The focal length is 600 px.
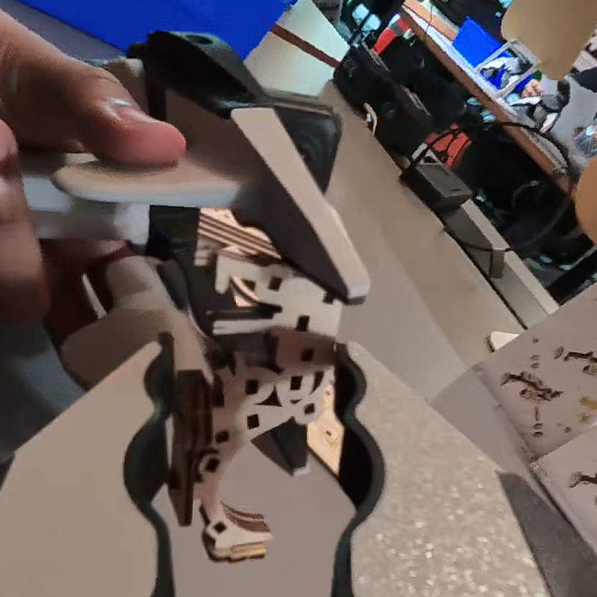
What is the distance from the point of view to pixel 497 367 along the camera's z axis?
0.47 metres

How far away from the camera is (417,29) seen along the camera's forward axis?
235.1 cm

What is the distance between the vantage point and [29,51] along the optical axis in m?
0.17

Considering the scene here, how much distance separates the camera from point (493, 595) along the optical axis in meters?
0.07
